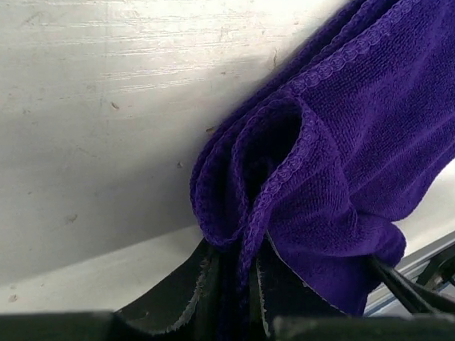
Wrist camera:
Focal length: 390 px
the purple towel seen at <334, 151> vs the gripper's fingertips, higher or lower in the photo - higher
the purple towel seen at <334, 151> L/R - right
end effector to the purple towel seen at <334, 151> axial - 1.5 centimeters
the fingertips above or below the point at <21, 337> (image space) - above
